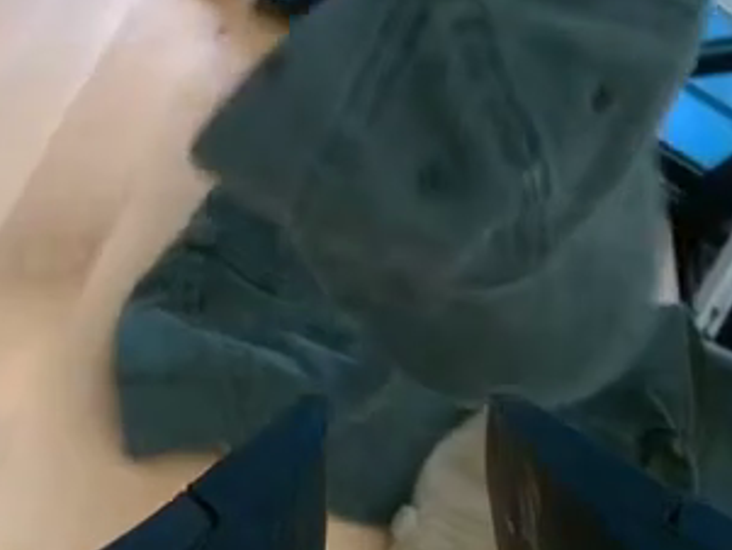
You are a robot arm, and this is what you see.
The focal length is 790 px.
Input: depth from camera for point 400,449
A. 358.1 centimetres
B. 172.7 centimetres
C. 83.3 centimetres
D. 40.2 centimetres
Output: D
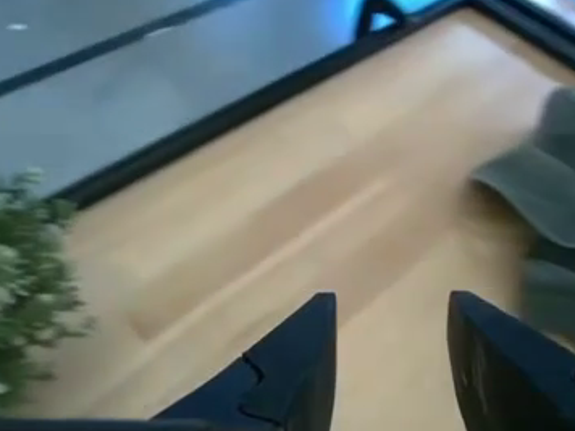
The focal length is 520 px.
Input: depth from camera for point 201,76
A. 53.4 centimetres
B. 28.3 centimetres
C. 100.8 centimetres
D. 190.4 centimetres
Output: D
